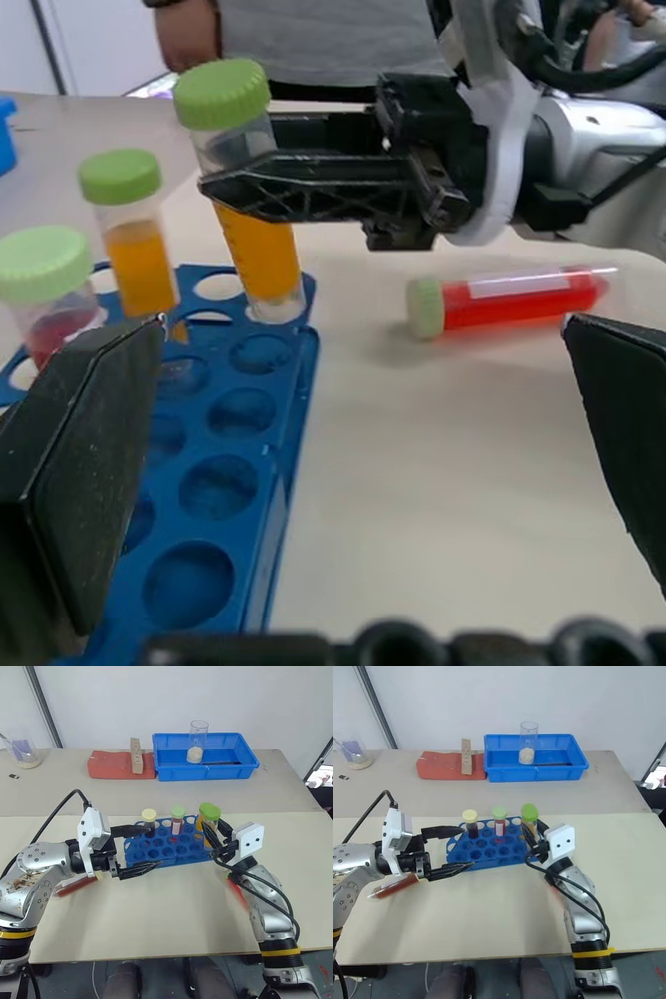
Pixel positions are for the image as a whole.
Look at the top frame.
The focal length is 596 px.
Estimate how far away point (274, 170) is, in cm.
21.3
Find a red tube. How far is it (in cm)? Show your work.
Position in the image: (514, 300)
Edges: (406, 310), (602, 296)
Size in the image = √((602 - 406)² + (310 - 296)²) = 196 px
True size ≈ 10.9 cm
Depth = focal length × true size / size in the image = 596 × 10.9 / 196 = 33.1 cm
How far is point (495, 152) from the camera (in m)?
0.217
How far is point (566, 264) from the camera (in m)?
0.378
